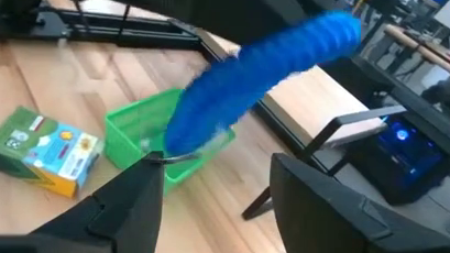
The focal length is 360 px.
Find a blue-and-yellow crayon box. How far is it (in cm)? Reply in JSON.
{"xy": [37, 150], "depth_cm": 36.4}
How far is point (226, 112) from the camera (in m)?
0.08
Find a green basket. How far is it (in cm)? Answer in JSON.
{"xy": [135, 122], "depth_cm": 45.9}
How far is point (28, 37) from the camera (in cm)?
53.5
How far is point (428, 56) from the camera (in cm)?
230.0
